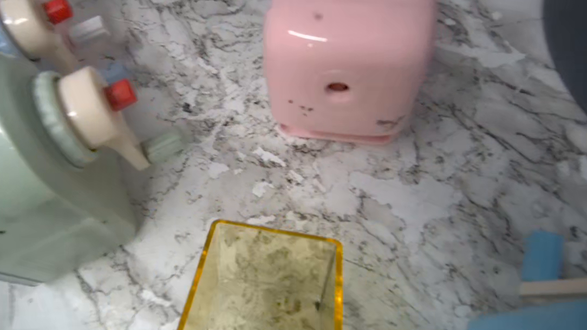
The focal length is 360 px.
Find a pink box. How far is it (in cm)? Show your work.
Pixel: (351, 17)
Edge pixels: (269, 8), (434, 23)
Span in the image = sqrt((434 - 269)^2 + (23 - 8)^2) = 166 px
True span: about 5.0 cm
Distance = focal length * true span / span in the image = 360 * 5.0 / 166 = 10.8 cm
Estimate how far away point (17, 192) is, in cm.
11.7
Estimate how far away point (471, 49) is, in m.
0.189
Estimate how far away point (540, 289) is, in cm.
12.8
